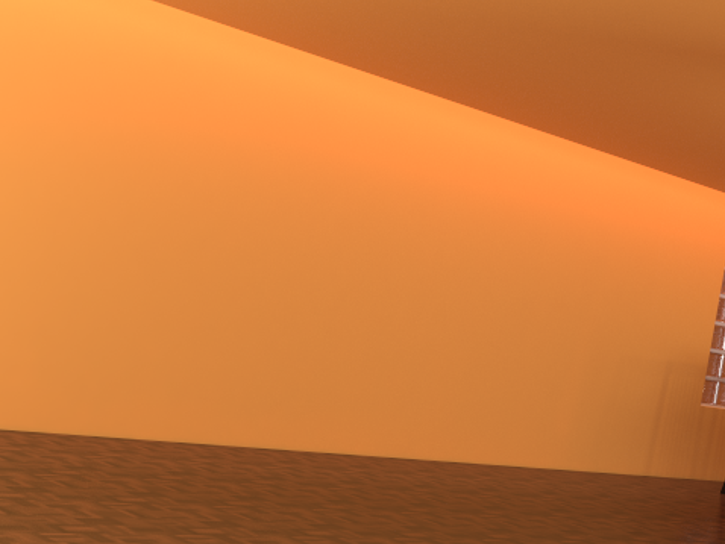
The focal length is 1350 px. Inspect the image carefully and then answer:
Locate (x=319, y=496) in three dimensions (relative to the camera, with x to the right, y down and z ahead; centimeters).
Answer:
(-16, 83, 496)

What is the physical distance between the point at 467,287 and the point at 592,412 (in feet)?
4.34

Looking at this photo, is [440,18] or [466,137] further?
[466,137]

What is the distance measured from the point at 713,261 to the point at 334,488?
3.99 metres

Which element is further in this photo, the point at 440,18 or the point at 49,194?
the point at 49,194

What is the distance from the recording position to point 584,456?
7708 mm

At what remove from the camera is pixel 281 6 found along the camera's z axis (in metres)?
4.80

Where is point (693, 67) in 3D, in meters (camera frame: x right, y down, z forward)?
(1.13, -0.70, 4.57)

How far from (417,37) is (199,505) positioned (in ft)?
6.06

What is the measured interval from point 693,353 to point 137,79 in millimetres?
4257

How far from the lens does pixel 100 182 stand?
5.50 metres

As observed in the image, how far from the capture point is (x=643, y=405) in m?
8.03

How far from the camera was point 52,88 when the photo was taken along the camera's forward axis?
5.33 m

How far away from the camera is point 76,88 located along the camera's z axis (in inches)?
212

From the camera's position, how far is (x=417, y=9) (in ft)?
14.6

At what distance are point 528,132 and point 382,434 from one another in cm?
179

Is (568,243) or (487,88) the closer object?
(487,88)

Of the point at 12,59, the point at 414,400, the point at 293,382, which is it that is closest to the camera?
the point at 12,59

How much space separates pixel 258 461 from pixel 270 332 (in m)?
0.70

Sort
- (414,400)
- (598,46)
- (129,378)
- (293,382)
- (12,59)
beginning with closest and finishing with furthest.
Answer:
(598,46) → (12,59) → (129,378) → (293,382) → (414,400)

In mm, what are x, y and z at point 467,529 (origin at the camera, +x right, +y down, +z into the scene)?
(376, 919, 4756)

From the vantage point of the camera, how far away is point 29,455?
477 centimetres

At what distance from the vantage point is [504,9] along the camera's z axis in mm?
4242
